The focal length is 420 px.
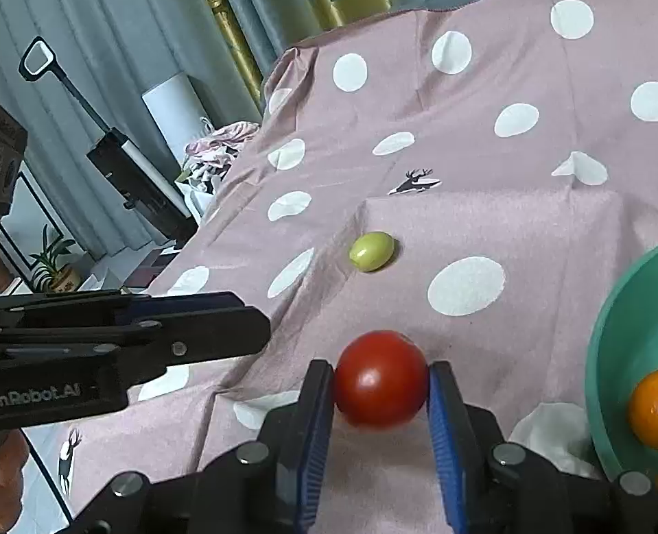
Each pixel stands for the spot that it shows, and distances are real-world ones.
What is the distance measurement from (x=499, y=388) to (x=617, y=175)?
0.28m

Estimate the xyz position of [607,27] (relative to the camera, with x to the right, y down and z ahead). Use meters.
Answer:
(0.386, -0.351, 0.433)

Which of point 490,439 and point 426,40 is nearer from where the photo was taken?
point 490,439

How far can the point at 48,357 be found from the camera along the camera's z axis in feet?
0.31

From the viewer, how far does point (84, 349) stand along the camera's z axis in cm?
10.5

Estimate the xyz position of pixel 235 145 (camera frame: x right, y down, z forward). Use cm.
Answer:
(-21.3, -26.8, 90.0)

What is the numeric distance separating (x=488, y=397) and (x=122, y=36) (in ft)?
5.52

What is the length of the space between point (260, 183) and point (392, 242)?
0.39 metres

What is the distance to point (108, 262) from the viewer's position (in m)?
2.28

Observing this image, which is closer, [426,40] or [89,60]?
[426,40]

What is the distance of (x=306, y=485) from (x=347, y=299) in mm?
332

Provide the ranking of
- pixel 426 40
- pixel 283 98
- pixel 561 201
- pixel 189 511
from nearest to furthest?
pixel 189 511, pixel 561 201, pixel 426 40, pixel 283 98

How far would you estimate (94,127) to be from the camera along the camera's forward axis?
5.449ft

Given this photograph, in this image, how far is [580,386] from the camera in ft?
0.65

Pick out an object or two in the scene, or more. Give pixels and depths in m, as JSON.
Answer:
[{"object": "red tomato", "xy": [382, 378], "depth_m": 0.108}]

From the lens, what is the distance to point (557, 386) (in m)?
0.21

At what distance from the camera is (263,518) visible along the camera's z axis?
0.07 m

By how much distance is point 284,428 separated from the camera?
9.3cm
